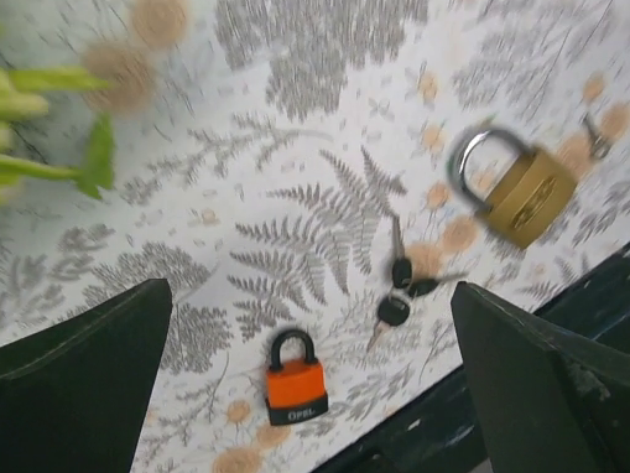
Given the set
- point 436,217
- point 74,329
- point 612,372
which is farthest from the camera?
point 436,217

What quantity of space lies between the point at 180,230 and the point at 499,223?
8.85 inches

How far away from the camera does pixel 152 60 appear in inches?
10.33

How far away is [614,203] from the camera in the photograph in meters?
0.398

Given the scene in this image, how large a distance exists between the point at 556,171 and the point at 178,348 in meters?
0.296

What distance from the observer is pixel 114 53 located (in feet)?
0.840

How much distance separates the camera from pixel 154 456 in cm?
36.5

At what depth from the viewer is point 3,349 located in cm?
9.1

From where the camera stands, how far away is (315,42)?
282mm

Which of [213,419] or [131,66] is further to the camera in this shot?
[213,419]

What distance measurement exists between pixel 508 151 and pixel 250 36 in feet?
0.652

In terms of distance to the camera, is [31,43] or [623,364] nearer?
[623,364]

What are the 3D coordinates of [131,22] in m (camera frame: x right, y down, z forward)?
(-0.096, -0.112, 0.253)

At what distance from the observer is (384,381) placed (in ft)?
1.317

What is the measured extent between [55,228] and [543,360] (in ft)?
0.899

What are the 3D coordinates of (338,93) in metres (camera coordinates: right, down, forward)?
(0.014, -0.088, 0.298)

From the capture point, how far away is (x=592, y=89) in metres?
0.349

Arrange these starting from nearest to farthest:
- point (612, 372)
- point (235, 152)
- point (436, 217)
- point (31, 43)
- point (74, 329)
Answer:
point (612, 372)
point (74, 329)
point (31, 43)
point (235, 152)
point (436, 217)

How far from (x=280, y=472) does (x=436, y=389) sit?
0.152 metres

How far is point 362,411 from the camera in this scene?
0.407 m

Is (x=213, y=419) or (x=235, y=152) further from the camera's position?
(x=213, y=419)

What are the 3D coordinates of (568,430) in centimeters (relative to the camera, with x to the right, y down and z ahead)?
(4.4, 3.3, 8.3)

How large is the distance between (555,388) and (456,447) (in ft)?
1.386
